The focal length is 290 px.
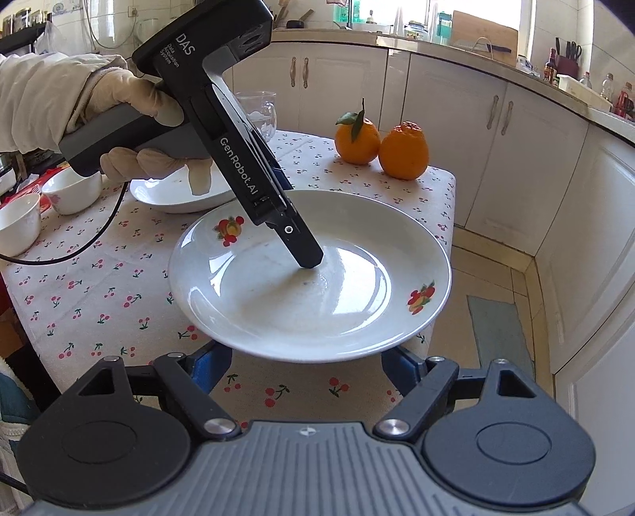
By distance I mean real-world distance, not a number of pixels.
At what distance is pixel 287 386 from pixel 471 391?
5.10 inches

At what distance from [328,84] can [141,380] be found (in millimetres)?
1288

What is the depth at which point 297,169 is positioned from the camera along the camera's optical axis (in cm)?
43.8

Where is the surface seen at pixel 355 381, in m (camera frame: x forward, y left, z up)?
(0.189, -0.032, -0.074)

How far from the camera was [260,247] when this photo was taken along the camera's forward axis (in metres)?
0.20

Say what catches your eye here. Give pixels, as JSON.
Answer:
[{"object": "glass mug", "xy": [262, 111]}]

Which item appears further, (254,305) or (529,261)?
(529,261)

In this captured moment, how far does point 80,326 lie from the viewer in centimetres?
20.0

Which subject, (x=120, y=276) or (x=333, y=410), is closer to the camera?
(x=333, y=410)

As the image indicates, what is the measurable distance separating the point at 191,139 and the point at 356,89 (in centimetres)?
110.9

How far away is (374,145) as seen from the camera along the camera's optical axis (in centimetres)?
43.6

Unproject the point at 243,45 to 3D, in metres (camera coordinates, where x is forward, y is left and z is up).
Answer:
(0.146, 0.041, 0.146)

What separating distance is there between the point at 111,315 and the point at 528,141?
4.226 feet

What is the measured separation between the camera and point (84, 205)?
1.084 ft

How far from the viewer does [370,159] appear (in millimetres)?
453

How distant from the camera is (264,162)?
0.537 feet

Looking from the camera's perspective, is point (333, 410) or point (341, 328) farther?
point (333, 410)

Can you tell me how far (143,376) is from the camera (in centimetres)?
8.0
